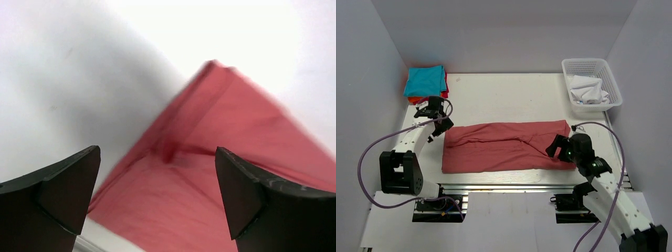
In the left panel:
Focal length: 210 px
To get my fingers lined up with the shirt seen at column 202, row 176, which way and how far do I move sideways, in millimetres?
About 52 mm to the right, I think.

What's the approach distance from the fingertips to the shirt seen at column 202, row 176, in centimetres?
That'd be 3 cm.

